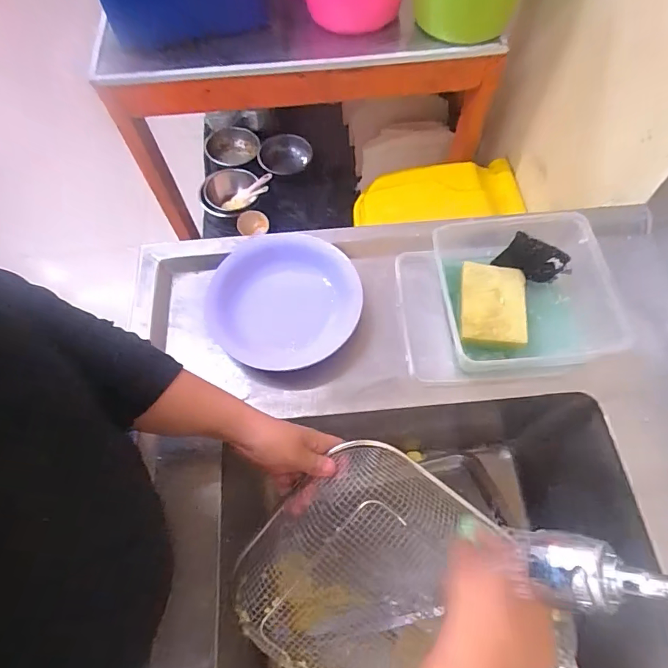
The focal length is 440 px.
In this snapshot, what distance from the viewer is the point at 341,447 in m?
0.482

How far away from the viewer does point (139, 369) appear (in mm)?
428

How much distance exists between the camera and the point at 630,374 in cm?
52.4

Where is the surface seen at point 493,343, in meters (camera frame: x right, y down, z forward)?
(0.193, 0.012, 0.532)

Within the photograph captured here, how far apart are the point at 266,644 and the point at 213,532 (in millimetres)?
123

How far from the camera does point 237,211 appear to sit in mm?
1438

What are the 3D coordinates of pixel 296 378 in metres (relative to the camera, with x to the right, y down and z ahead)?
(-0.046, 0.055, 0.548)

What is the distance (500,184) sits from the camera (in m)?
1.041

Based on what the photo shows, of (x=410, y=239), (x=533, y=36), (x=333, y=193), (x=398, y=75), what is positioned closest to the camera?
(x=410, y=239)

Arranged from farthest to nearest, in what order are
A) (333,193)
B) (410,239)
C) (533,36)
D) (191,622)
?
(333,193), (533,36), (410,239), (191,622)

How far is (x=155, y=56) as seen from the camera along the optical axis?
794mm

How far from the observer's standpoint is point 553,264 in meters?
0.556

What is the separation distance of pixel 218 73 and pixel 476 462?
0.831m

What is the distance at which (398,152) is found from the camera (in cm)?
126.0

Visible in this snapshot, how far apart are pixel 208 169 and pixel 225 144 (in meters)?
0.145

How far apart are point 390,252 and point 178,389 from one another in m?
0.345

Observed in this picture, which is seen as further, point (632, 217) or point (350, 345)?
point (632, 217)

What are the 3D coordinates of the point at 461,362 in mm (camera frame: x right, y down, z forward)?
(156, 36, 541)

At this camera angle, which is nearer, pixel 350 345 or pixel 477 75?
pixel 350 345

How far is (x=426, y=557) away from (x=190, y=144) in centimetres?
145.7

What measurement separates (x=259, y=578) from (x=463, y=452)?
1.425 feet

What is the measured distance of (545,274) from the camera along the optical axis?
565 millimetres
